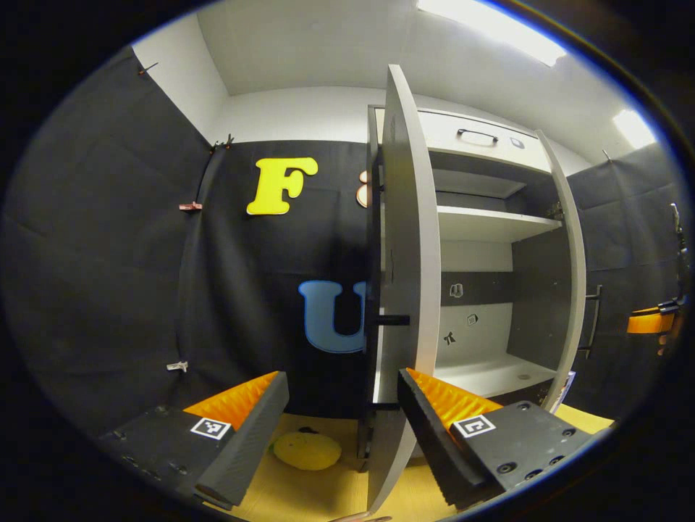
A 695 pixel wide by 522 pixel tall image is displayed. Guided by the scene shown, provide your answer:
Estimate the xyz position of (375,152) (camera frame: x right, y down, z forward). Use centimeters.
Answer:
(6.1, -26.2, 44.2)

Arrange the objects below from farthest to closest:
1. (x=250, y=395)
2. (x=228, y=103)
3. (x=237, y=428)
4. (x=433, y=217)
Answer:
1. (x=228, y=103)
2. (x=433, y=217)
3. (x=250, y=395)
4. (x=237, y=428)

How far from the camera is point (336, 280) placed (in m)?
0.849

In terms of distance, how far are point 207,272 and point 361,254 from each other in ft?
2.000

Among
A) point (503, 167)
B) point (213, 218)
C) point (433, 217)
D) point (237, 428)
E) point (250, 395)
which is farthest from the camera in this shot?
point (213, 218)

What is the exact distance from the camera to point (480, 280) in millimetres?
666

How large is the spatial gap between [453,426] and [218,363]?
3.100 feet

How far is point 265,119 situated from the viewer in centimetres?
102.7

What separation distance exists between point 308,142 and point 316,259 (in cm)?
63.0

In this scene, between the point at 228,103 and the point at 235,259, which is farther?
the point at 228,103

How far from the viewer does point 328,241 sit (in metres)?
0.869

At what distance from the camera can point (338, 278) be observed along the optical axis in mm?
850

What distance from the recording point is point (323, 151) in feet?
3.062

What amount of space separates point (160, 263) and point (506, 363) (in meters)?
1.208

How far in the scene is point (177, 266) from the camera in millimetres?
716

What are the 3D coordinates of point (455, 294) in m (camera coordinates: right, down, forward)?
(0.338, 0.119, 0.665)

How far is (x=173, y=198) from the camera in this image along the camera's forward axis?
0.662 m

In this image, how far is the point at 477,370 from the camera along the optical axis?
0.534 m

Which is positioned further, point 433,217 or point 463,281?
point 463,281

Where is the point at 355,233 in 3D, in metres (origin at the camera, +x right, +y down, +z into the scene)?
(0.029, -0.120, 0.875)

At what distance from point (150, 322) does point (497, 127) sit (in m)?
1.286

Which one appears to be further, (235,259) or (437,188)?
(235,259)

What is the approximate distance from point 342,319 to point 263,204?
594 millimetres
